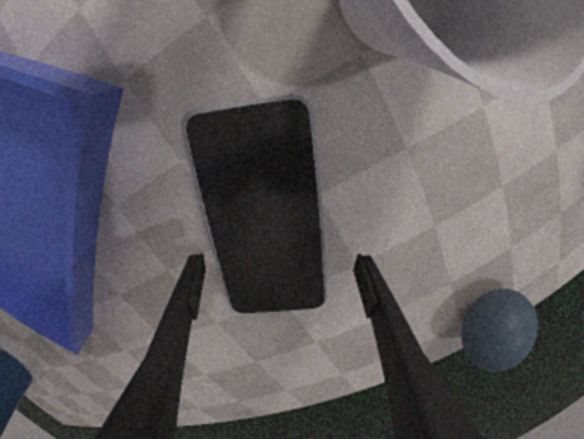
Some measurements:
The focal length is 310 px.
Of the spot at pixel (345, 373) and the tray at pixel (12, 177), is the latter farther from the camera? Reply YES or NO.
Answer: NO
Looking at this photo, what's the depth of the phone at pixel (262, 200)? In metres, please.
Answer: 0.171
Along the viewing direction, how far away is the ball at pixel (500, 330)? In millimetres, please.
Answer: 175
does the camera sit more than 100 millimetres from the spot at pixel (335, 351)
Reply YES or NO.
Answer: YES
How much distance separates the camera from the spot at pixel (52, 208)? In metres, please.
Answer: 0.177
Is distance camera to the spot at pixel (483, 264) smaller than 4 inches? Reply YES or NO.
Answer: NO
